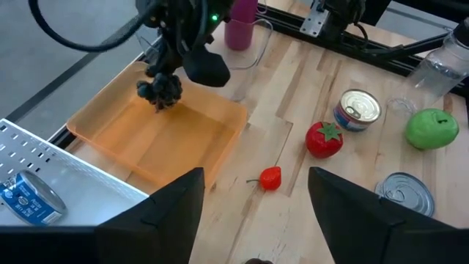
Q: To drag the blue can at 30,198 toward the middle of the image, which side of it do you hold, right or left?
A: right
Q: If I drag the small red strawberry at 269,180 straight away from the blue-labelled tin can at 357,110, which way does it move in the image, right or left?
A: left
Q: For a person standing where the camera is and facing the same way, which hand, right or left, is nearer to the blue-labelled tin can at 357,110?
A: right
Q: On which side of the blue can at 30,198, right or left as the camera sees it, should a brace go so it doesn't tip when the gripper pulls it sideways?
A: right
